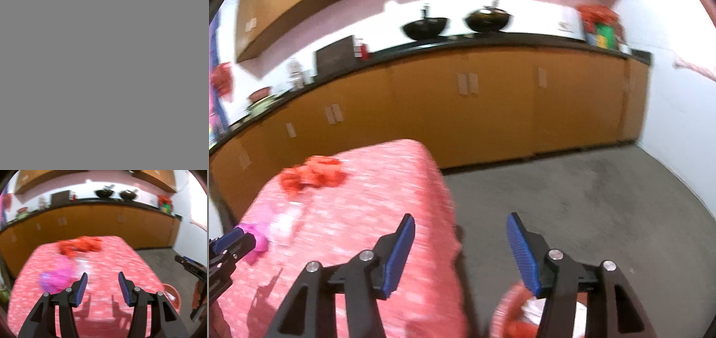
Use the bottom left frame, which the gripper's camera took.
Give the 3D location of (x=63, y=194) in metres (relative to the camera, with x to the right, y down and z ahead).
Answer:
(-0.732, -1.080, 1.004)

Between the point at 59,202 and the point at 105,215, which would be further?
the point at 59,202

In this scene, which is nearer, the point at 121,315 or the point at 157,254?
the point at 121,315

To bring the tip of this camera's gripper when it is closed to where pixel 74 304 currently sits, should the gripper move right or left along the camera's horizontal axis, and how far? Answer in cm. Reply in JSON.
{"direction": "left", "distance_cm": 2.7}

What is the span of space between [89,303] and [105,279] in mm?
87

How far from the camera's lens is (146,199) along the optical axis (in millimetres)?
1265

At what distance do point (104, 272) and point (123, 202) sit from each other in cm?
94.7

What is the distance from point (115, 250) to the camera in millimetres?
362

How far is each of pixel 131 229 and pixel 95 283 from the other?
3.382ft

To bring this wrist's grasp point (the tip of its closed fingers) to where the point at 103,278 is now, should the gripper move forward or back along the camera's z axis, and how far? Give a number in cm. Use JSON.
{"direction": "forward", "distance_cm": 9.9}

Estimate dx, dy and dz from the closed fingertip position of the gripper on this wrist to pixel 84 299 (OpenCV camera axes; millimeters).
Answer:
(-46, 78, 40)

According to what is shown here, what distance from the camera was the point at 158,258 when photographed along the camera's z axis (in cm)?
112.8

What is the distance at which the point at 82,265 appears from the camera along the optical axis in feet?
0.90

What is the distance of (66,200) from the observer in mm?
1078

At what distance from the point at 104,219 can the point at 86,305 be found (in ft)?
3.12

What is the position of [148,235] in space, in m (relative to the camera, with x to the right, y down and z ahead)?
(0.743, -0.315, 1.135)

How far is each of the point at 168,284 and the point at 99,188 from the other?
167.3 centimetres

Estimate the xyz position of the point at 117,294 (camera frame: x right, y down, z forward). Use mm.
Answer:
(37, 104, 186)

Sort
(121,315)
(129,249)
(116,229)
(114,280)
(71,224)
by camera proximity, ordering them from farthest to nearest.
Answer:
(116,229) > (71,224) > (129,249) > (114,280) > (121,315)

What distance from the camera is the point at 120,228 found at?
1.03 meters

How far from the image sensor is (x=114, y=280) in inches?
8.79

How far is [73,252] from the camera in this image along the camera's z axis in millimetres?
306

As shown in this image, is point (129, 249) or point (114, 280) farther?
point (129, 249)

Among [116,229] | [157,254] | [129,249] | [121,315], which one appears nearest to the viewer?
[121,315]

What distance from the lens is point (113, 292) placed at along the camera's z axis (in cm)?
18.9

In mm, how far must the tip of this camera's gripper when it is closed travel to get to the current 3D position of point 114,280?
109

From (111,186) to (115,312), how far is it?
110.5 cm
